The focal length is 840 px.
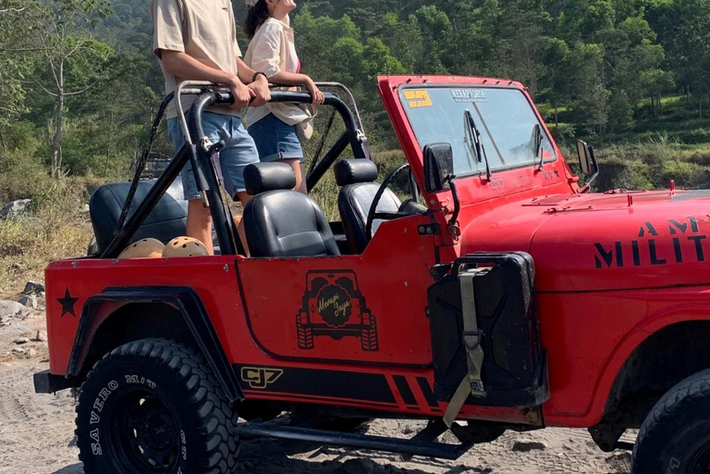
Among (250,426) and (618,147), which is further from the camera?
(618,147)

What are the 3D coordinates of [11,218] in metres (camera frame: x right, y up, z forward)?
(-4.93, 0.27, 12.08)

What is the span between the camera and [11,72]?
616 inches

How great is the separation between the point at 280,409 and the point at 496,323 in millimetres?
1439

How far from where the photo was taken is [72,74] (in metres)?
42.9

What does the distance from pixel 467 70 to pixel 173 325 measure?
44718mm

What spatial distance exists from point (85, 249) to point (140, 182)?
6241 millimetres

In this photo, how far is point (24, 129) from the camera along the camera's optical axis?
3053 cm

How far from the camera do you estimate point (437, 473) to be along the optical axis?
3.82 m

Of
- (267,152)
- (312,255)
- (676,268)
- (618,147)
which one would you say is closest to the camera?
(676,268)

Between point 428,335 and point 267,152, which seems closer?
point 428,335

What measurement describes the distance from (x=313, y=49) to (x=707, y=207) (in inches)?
1620

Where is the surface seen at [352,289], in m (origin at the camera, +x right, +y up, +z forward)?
(-0.01, -0.20, 3.27)

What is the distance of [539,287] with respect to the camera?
9.53 feet

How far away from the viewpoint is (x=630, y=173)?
31.7 metres

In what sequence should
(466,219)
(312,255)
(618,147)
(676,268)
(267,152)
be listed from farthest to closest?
(618,147) > (267,152) > (312,255) > (466,219) > (676,268)

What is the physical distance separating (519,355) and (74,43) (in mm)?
28019

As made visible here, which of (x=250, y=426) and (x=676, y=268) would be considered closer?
(x=676, y=268)

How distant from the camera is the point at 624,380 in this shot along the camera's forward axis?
2.94 meters

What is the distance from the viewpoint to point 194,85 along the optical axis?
4.11 m

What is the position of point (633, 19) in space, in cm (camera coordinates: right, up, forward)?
(1750, 1361, 5288)

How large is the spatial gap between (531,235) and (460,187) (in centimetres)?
46

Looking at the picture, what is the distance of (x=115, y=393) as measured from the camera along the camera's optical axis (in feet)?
12.4
